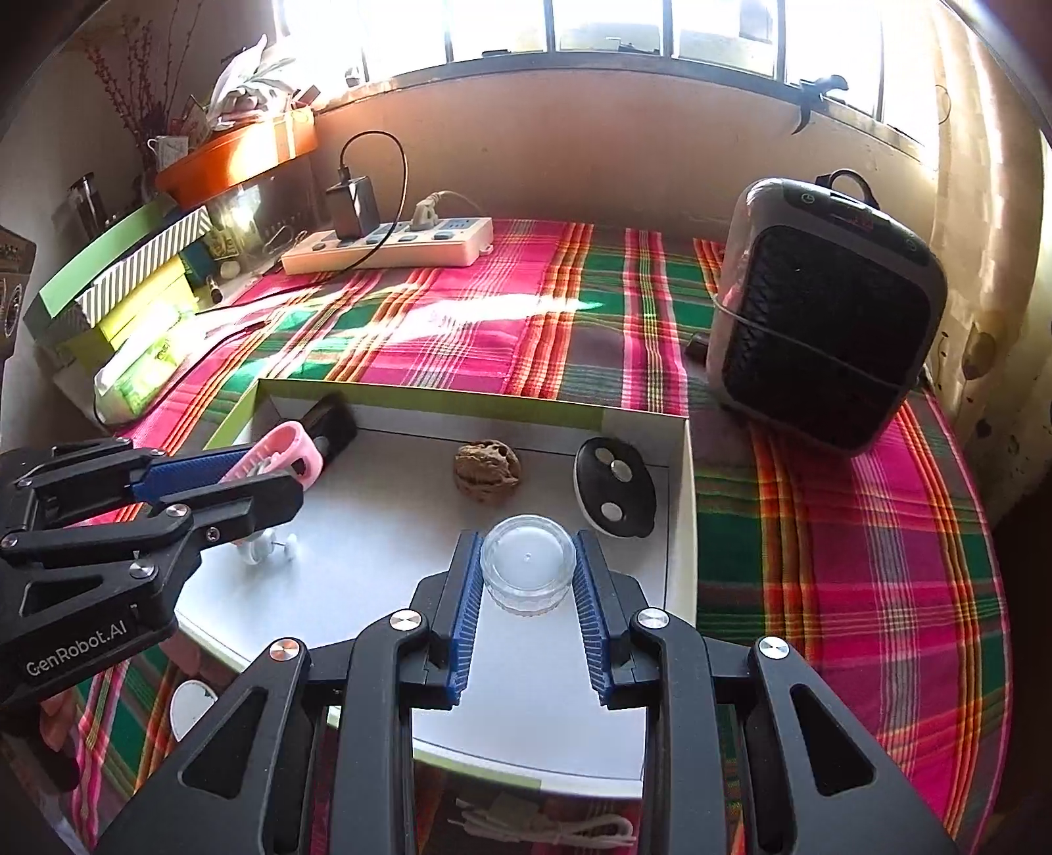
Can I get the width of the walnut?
1 inch.
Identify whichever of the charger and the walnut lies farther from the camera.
The charger.
